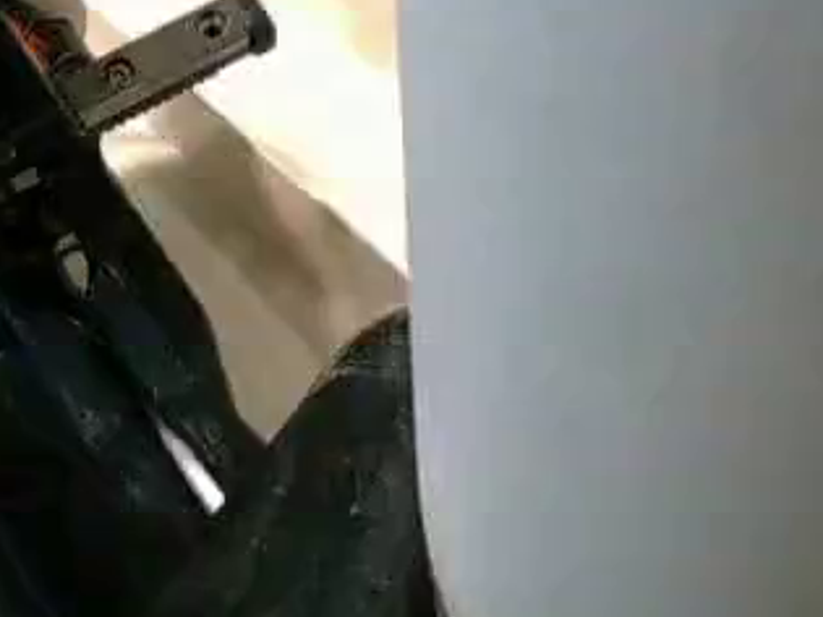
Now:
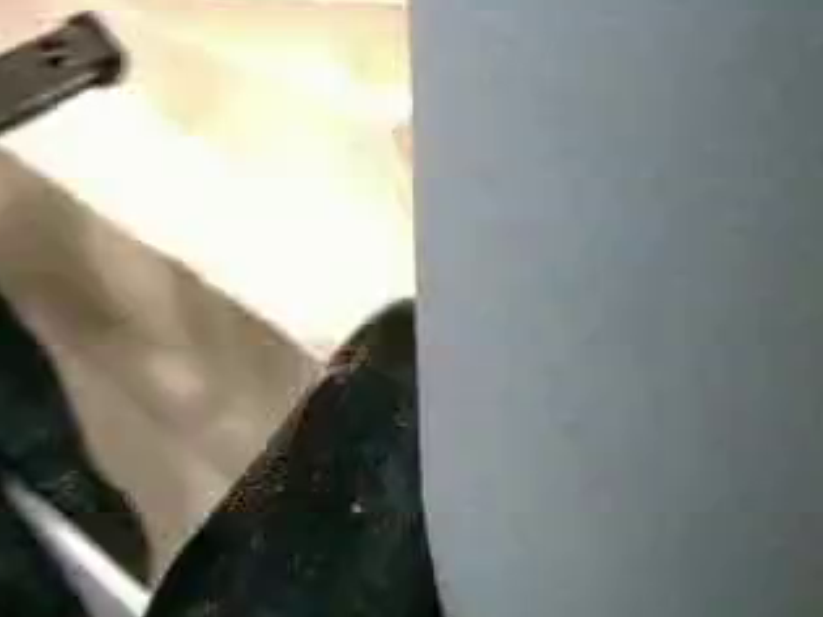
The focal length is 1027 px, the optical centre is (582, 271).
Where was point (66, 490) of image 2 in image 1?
[210, 440]
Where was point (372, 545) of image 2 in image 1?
on the gripper
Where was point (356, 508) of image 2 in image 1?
on the gripper
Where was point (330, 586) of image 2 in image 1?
on the gripper
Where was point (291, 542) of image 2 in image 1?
on the gripper
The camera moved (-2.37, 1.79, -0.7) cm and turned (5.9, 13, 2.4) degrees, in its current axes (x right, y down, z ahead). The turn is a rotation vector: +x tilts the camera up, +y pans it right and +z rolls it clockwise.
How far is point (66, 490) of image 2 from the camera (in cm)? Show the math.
Match in image 1: (210, 440)
Lens distortion: small
With the camera's turn undone = (210, 440) rotated by (-5.9, -13, -2.4) degrees = (-86, 602)
Parallax in x = -86 − 66 = -152 px
Pixels from centre = -86 − 582 = -668 px
Depth = (focal length × move right − pixels from centre × move ahead) / parallax = (1027 × (-2.37) − (-668) × (-0.7)) / (-152) = (-2433.99 − 467.6) / (-152) = -2901.59 / (-152) = 19.1 cm
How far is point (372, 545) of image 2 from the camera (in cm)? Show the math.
Match in image 1: it moves with the camera, so can't triangulate
Depth ≈ 6.5 cm
